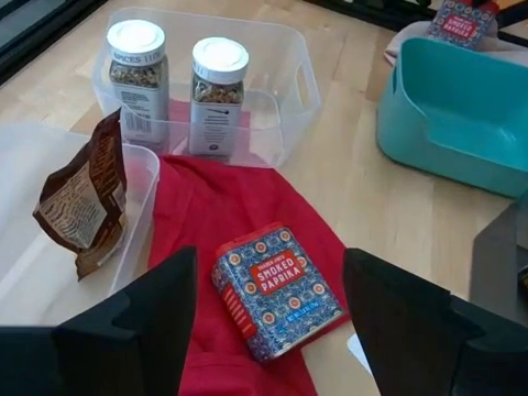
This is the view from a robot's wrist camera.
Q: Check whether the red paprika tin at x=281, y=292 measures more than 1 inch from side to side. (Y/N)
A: Y
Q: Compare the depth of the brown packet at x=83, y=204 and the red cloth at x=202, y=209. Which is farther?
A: red cloth
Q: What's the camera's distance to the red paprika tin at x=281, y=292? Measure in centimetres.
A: 24.2
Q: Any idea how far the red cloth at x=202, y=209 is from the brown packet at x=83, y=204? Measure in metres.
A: 0.098
